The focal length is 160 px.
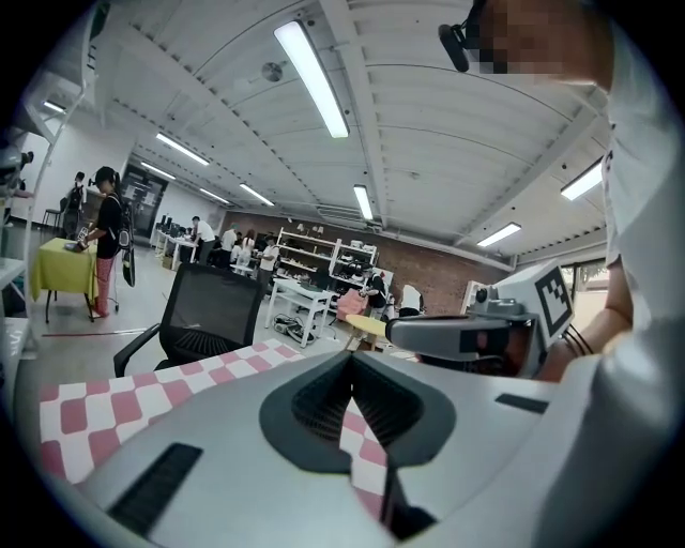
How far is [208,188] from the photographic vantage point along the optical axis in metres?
4.056

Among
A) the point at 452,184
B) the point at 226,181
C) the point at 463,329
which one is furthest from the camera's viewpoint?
the point at 226,181

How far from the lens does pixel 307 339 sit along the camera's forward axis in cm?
220.0

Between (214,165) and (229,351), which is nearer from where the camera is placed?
(229,351)

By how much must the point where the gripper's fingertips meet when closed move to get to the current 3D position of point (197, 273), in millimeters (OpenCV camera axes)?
(-761, -50, 554)

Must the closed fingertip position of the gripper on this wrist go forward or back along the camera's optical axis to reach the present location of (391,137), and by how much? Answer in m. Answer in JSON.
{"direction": "forward", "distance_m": 1.485}

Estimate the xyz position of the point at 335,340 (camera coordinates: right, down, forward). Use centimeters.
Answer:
(-14.8, 115.5, 261.8)

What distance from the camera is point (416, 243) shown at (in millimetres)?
3974

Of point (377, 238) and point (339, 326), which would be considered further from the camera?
point (377, 238)

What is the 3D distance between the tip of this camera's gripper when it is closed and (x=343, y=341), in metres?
2.789

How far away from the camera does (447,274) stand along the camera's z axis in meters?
3.768

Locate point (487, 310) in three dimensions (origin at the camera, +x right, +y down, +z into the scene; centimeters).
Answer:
(15.7, 4.2, 14.1)

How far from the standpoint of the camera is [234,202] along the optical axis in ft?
15.800

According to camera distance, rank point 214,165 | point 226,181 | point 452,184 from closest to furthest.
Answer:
point 452,184 → point 214,165 → point 226,181

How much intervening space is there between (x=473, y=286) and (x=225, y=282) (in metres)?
4.748

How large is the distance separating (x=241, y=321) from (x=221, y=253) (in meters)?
5.229

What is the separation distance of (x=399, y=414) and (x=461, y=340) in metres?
0.087

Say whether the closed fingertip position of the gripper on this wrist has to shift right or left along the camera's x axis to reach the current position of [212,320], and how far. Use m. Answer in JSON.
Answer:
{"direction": "left", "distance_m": 0.662}

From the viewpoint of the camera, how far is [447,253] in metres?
3.783

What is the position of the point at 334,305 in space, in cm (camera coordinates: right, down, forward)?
(-25.2, 84.2, 409.8)

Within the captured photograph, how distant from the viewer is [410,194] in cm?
268.3

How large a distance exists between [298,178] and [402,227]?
284.7 cm

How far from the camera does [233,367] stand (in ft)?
1.322

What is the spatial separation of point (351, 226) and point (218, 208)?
4.882 meters

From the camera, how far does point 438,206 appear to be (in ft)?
8.884

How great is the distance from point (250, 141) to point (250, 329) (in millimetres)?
3137

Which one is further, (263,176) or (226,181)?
(226,181)
